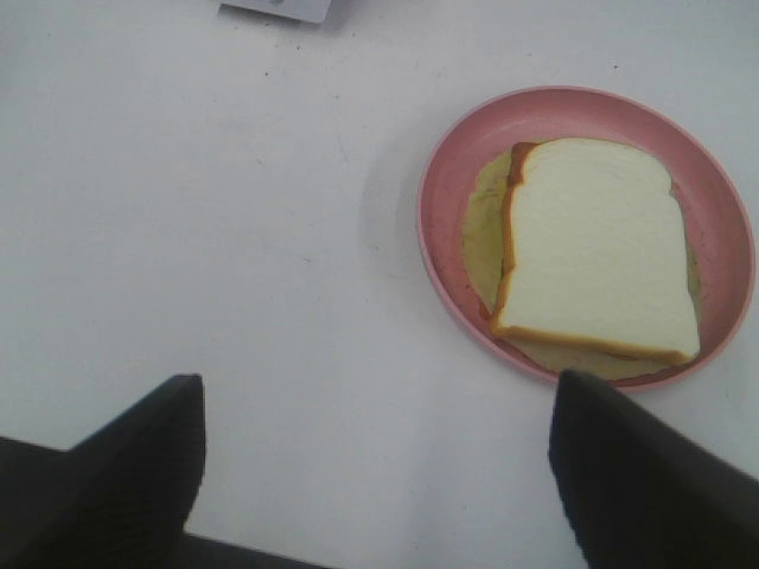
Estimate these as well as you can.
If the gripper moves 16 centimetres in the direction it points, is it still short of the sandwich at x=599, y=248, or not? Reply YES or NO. YES
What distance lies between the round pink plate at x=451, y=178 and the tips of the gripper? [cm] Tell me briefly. Approximately 28.5 centimetres.
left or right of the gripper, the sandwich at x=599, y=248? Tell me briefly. Right, that's it.
